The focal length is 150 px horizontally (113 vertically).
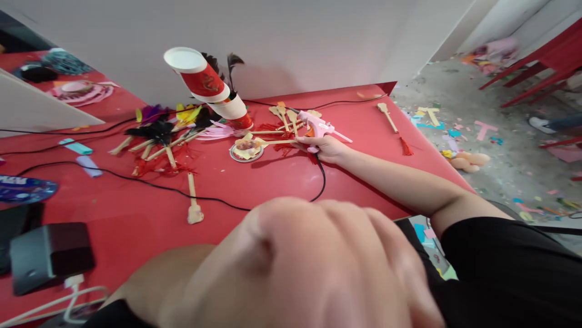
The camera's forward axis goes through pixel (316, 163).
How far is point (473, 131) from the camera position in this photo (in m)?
1.429

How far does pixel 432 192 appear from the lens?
0.282 metres

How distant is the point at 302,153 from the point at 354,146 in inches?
6.11

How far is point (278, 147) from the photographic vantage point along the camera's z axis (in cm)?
41.5

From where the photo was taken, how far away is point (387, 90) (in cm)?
93.4

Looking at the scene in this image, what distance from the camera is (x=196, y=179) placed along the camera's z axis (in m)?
0.377

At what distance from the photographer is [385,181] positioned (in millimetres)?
316

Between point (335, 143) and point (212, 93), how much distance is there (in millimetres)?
279

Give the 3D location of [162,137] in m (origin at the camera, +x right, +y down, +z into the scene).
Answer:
(-0.433, -0.097, 0.417)

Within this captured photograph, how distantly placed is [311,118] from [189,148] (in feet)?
1.207

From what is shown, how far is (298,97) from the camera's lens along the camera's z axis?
531mm

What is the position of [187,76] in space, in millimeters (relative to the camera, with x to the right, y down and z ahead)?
(-213, -190, 244)

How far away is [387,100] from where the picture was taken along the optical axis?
1.698ft

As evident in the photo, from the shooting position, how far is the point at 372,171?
0.324 meters

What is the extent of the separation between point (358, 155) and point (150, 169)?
531 millimetres

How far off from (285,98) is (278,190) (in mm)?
426

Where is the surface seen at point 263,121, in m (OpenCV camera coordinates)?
(-0.168, -0.172, 0.469)
